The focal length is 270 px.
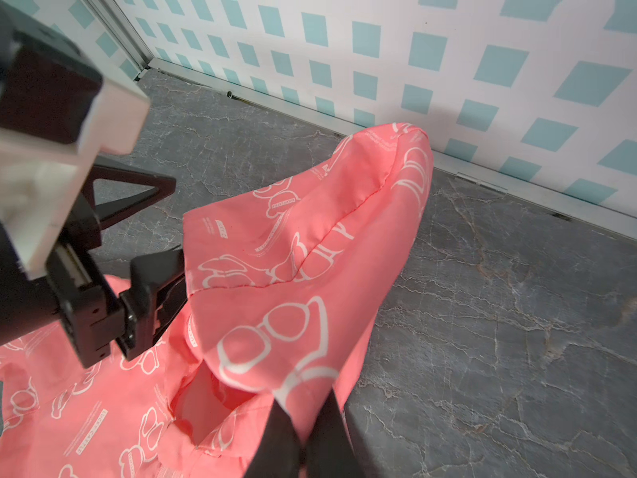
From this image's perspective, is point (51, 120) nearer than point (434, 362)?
Yes

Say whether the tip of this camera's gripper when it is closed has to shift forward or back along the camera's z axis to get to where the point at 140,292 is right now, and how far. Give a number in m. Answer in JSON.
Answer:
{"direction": "forward", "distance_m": 0.050}

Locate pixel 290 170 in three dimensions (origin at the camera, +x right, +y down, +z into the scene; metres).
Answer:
(-0.037, -0.082, 0.340)

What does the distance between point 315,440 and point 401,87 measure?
311mm

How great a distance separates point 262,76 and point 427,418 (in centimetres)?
42.2

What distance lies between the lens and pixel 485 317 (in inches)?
9.87

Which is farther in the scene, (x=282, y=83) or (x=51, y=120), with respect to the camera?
(x=282, y=83)

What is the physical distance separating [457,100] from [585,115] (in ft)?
0.320

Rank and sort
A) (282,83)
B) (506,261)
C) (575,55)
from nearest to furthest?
1. (575,55)
2. (506,261)
3. (282,83)

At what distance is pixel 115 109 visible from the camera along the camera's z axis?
0.098m

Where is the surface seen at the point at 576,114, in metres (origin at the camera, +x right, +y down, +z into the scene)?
(0.217, -0.098, 0.240)

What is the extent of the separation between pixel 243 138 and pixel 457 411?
373mm

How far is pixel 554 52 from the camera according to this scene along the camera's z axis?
0.696 feet

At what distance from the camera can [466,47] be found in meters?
0.234

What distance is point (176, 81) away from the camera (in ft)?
1.455

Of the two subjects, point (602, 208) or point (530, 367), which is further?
point (602, 208)

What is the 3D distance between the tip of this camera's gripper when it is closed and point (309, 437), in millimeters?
30

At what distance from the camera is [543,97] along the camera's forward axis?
240 mm

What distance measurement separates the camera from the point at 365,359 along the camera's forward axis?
0.826 ft

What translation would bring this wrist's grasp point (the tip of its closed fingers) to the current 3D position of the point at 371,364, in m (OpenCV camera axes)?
(0.053, 0.058, 0.154)

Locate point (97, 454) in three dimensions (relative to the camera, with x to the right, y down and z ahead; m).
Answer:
(-0.213, 0.193, 0.247)

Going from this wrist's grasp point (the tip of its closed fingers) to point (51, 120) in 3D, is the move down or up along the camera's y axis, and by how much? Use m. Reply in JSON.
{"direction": "up", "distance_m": 0.086}

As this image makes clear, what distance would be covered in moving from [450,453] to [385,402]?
0.179 ft

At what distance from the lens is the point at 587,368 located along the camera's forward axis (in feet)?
0.750

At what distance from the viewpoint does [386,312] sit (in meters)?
0.264

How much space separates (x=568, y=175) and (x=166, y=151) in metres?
0.496

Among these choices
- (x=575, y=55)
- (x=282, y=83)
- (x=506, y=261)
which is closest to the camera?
(x=575, y=55)
